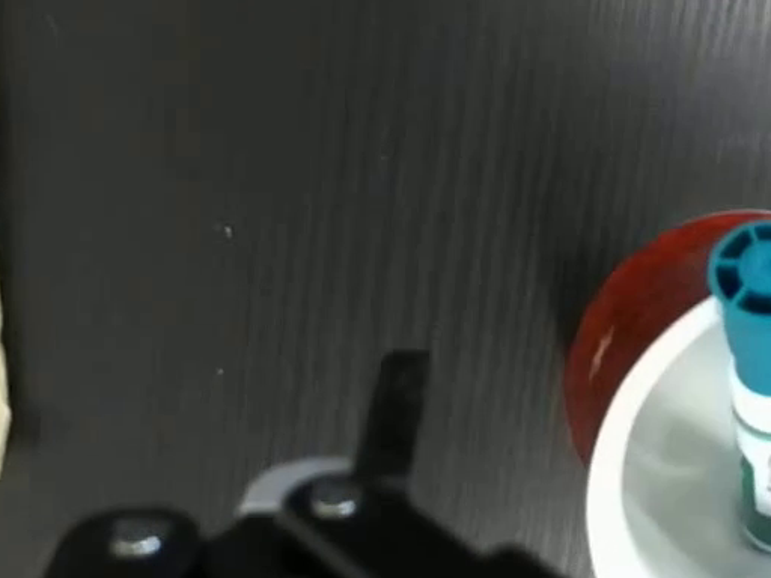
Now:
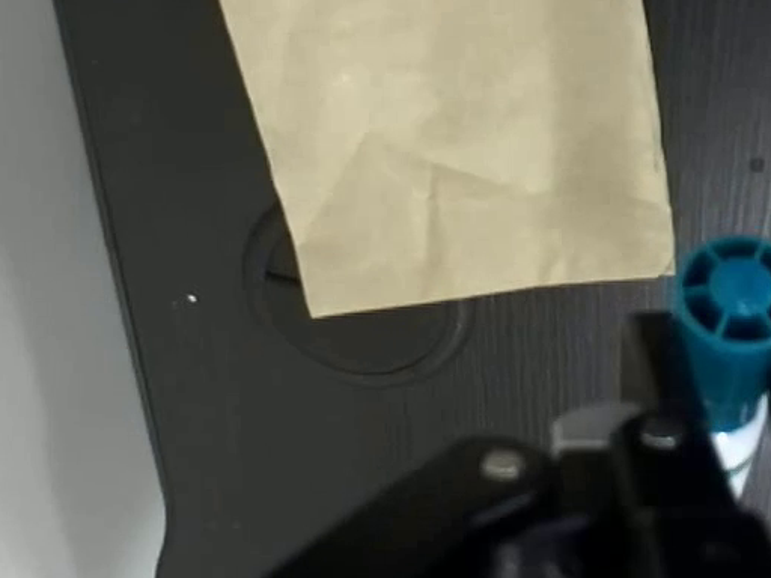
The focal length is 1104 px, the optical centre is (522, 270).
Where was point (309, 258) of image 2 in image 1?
out of view
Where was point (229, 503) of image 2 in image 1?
out of view
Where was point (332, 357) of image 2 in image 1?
out of view
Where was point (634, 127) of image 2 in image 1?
out of view
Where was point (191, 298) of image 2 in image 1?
out of view
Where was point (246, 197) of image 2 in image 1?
out of view
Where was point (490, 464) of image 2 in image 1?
on the gripper
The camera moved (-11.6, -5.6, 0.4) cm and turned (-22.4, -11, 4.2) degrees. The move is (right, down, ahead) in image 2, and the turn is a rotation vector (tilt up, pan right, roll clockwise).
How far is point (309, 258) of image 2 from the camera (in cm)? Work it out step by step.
In image 1: out of view, so can't triangulate
Depth by eye ≈ 31.7 cm
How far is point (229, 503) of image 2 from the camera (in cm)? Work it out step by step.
In image 1: out of view, so can't triangulate
Depth by eye ≈ 38.3 cm
